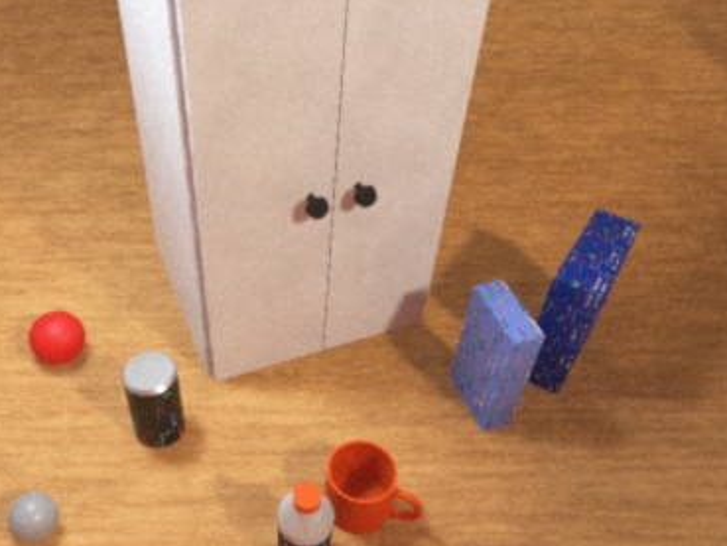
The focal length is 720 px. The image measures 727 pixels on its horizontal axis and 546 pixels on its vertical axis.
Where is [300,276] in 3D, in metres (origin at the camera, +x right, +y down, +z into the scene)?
(-0.080, 0.005, 0.905)

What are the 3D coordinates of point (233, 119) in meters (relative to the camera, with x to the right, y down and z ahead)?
(-0.130, -0.153, 0.707)

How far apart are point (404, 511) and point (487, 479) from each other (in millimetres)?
126

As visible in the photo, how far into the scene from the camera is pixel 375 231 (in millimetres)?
911

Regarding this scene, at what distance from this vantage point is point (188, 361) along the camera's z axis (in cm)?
99.5

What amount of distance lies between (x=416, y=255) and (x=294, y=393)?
0.249 m

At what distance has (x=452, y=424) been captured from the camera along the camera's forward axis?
0.963 metres

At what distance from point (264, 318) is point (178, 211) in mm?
182

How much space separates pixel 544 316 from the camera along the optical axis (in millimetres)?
942

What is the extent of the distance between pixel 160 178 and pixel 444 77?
38.3 cm

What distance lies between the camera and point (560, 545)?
0.858 metres

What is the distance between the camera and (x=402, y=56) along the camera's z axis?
0.751 meters

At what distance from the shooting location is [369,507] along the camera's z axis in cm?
79.4

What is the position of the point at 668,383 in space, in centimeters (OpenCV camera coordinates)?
(41.6, 15.2, 104.8)

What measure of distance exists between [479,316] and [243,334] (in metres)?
0.300

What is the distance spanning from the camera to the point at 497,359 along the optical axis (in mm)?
881

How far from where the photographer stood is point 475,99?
1568 mm
